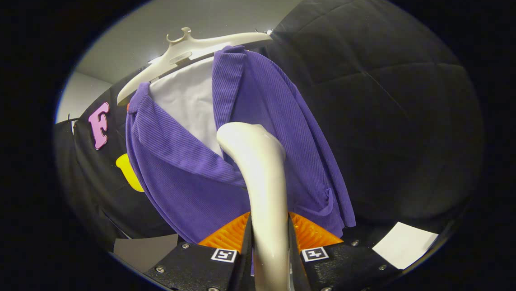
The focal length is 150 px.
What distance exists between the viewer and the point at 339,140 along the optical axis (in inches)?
27.38

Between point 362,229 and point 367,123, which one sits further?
point 362,229

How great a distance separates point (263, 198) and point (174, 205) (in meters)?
0.208

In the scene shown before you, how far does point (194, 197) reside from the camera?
8.81 inches

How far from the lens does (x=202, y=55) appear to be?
0.222 m

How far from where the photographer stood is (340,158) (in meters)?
0.728

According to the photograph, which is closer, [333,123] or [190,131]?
[190,131]

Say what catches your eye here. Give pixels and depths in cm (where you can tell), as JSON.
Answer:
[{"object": "patch pocket", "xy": [324, 204], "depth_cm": 24.5}, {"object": "pale plastic hanger", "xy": [188, 52]}, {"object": "flat white sheet", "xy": [404, 245]}, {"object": "smooth white panel", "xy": [188, 102], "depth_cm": 22.0}, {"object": "garment steamer", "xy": [258, 193], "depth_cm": 11.2}, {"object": "purple jacket", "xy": [188, 179], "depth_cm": 21.9}]

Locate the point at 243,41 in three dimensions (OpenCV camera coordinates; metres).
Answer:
(-0.035, -0.252, 0.240)

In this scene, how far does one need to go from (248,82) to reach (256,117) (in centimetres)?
6.3

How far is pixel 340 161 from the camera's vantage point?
28.76 inches

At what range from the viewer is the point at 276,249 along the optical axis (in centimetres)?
8.6

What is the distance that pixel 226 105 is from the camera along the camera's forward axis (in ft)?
0.675

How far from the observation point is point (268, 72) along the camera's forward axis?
216 millimetres

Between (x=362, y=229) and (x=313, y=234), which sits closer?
(x=313, y=234)

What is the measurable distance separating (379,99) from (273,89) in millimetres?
504

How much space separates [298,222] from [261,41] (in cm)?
37.4

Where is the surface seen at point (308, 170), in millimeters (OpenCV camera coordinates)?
(85, 48, 235)
